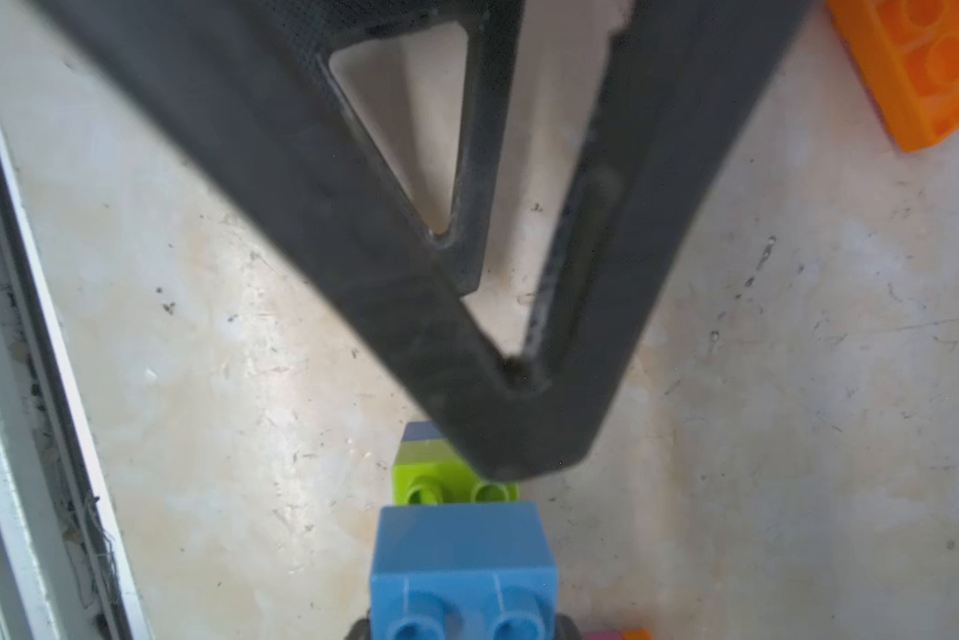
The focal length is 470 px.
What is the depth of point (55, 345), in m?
0.149
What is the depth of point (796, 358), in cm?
15.1
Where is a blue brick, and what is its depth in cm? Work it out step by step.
Pixel: (463, 577)
Edge pixels: (371, 627), (552, 627)
Size in the image = 552 - 371 = 181 px
Real size ≈ 3.0 cm
Depth = focal length · real size / size in the image = 470 · 3.0 / 181 = 7.8 cm
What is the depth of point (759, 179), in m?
0.143
